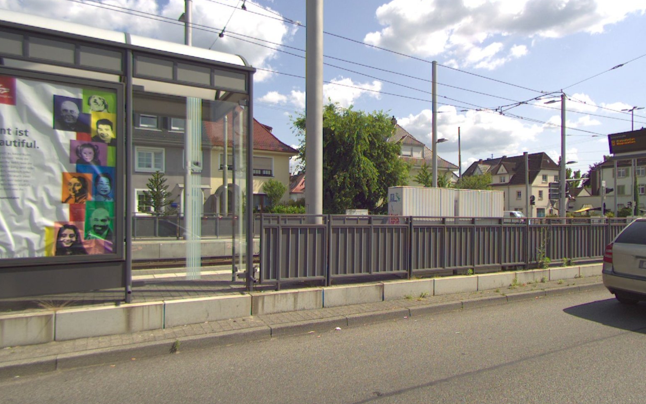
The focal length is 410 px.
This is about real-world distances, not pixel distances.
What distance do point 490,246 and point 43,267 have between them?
6560 millimetres

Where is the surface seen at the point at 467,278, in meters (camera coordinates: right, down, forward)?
(2.43, 1.24, 6.76)

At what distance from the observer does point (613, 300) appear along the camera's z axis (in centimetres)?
617

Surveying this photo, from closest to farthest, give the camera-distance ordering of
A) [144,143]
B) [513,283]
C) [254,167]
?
[513,283], [144,143], [254,167]

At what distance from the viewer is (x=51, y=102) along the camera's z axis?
4.22m

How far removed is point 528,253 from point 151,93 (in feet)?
23.7

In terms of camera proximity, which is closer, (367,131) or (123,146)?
(123,146)

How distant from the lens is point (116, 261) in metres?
4.47

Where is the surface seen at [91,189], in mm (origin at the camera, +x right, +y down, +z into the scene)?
(-2445, -126, 4407)

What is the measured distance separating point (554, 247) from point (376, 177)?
24574 mm

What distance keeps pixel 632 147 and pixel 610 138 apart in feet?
1.99

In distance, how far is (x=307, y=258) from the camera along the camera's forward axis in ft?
18.1

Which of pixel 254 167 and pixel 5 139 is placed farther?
pixel 254 167

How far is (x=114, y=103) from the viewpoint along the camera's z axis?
14.7 ft

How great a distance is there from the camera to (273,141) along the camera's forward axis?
33502 millimetres

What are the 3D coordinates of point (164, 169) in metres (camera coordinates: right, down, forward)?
(-11.27, -2.20, 29.55)

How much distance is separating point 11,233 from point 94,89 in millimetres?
1595

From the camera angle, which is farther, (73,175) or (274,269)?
(274,269)

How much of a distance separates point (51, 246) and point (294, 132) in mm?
29702

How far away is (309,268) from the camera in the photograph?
18.3ft

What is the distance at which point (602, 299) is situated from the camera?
6.31m

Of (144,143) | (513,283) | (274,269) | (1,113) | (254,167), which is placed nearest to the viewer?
(1,113)

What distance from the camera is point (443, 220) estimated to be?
6.75m
